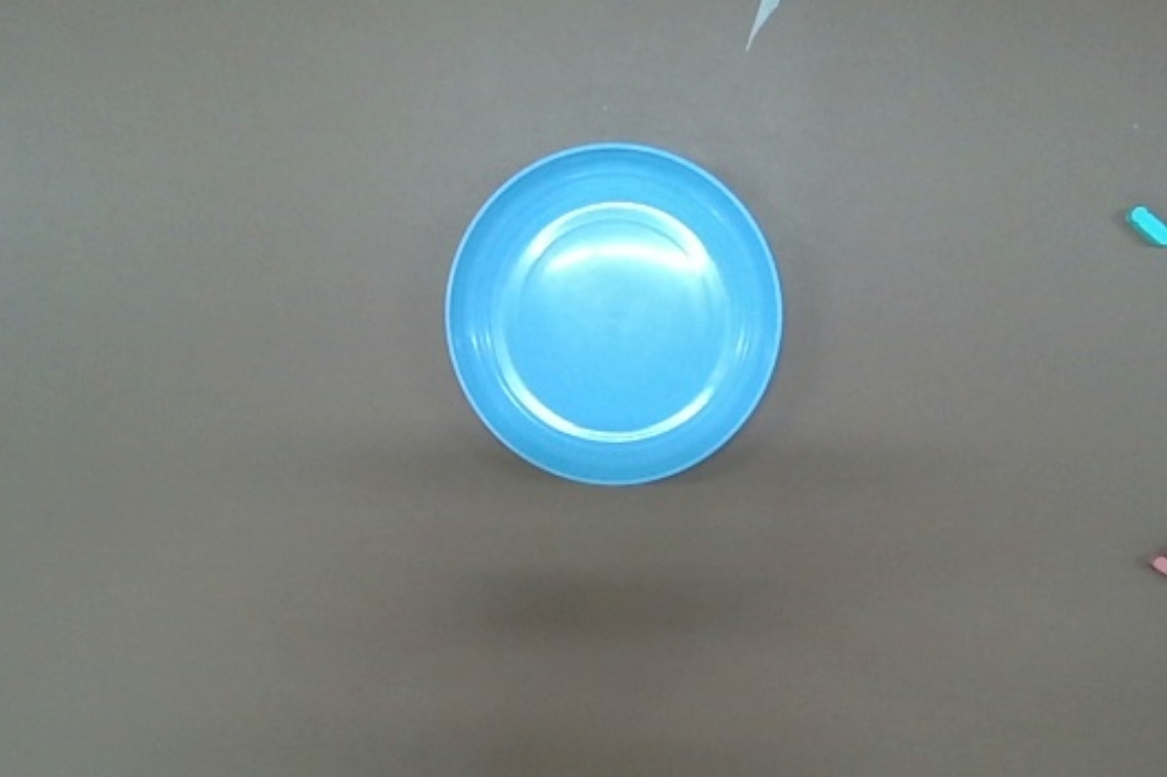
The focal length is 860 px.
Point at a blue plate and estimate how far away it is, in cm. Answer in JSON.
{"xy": [615, 309], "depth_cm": 51.8}
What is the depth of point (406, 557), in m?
0.56
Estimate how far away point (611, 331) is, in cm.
52.1
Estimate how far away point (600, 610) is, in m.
0.56
